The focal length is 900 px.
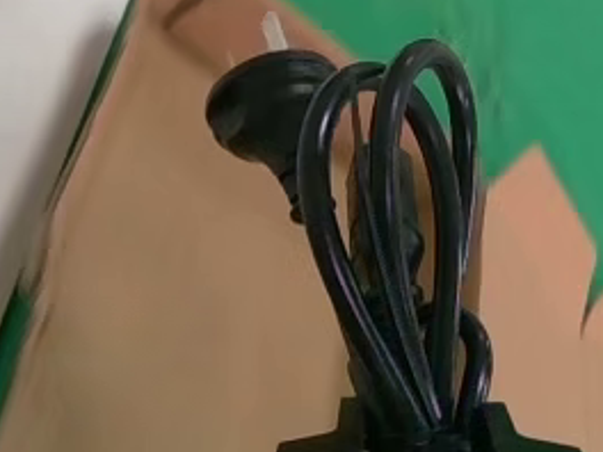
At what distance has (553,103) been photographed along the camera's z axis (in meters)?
0.667

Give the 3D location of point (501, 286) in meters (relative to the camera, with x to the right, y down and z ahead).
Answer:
(0.103, 0.030, 0.460)

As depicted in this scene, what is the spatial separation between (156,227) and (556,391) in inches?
10.81

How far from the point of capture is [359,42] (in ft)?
1.698

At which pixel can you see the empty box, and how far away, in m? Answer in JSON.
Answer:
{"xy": [179, 354], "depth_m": 0.366}

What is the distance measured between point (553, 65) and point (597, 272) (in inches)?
6.74

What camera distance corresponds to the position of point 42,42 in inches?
14.59

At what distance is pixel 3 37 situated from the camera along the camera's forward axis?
14.14 inches

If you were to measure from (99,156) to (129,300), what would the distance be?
0.192ft

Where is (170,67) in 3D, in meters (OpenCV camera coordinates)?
(-0.059, -0.072, 0.405)

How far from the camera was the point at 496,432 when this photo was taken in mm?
144

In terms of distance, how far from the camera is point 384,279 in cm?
15.2

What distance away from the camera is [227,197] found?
1.338ft

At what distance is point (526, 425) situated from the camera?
47.8 cm

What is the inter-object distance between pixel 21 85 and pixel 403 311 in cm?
25.4

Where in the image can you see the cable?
(382, 197)
